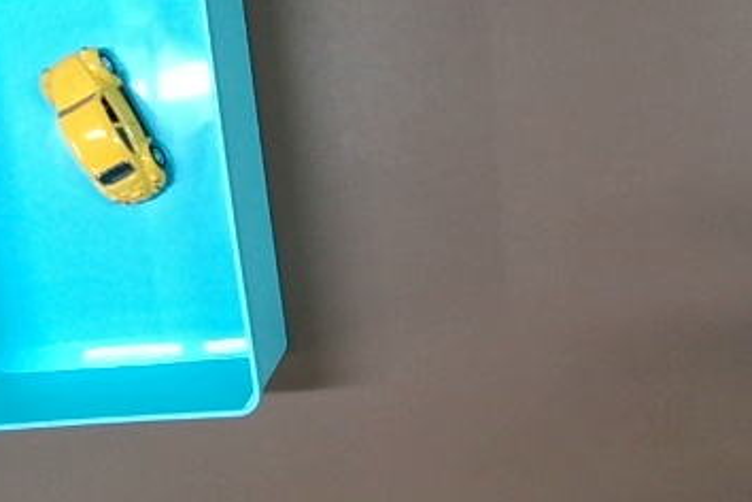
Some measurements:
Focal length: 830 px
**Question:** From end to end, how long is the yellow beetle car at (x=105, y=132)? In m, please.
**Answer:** About 0.107 m.

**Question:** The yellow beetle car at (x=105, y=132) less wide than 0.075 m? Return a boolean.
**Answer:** True

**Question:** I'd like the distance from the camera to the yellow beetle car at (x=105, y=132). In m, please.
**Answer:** About 0.541 m.

